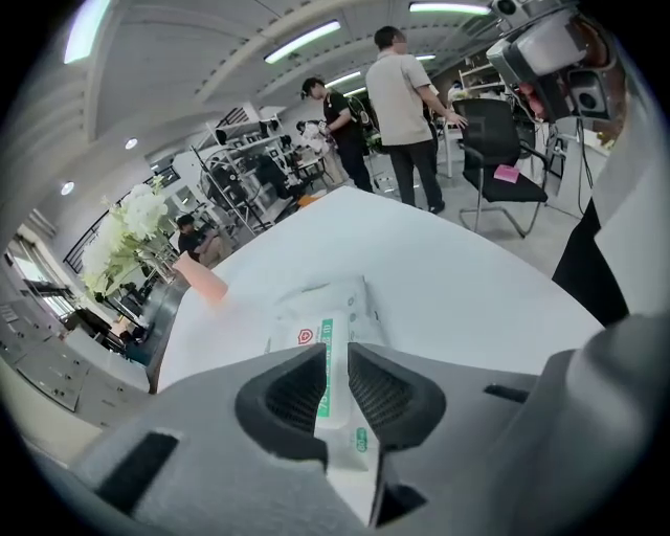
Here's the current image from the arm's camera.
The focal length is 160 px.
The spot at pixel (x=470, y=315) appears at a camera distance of 12.8 cm.
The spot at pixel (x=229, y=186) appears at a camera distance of 224.2 cm.
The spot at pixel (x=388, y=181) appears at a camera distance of 234.5 cm.
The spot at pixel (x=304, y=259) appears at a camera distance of 30.5 cm.
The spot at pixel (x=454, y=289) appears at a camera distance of 15.3 cm.
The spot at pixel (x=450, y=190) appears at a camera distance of 163.6 cm.
